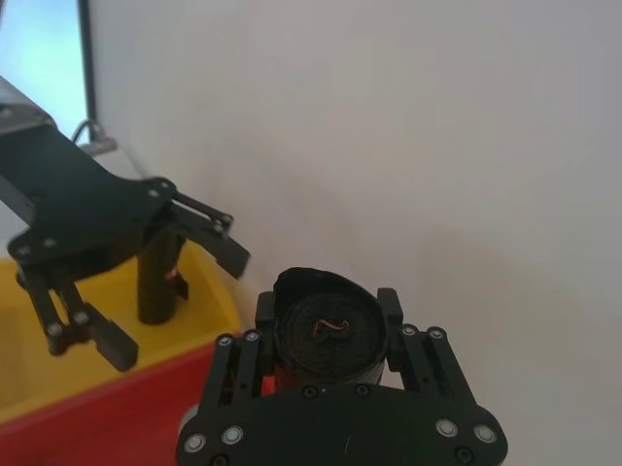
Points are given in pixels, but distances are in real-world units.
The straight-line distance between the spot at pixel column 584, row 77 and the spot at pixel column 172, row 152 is 20 in.
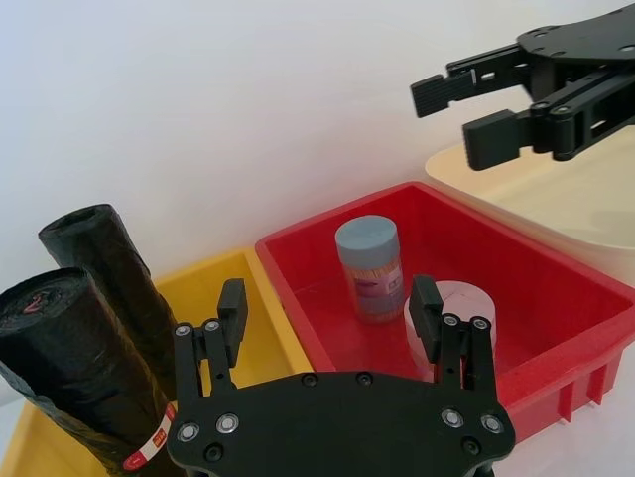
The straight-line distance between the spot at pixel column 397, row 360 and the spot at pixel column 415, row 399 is 8 in.
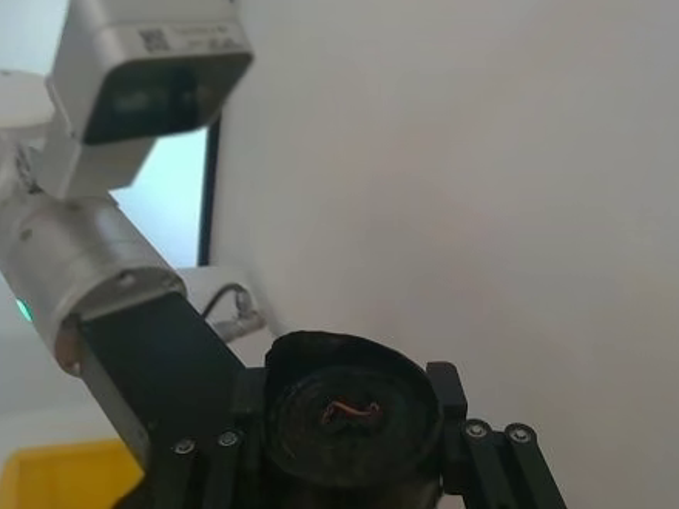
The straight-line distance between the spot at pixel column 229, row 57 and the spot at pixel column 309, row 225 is 17 in.
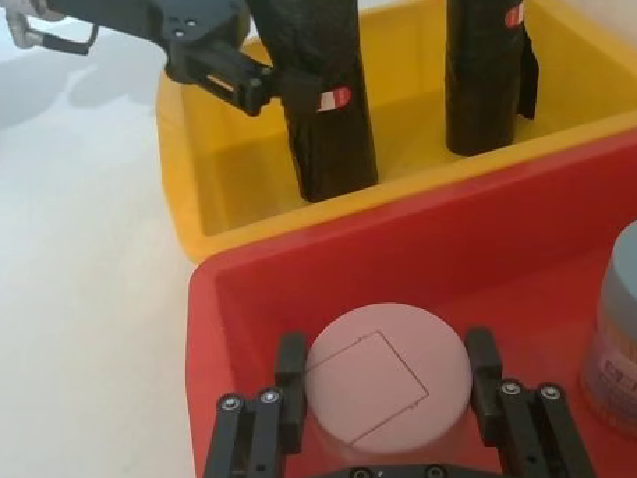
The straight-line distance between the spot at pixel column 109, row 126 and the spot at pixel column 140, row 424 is 10 in.
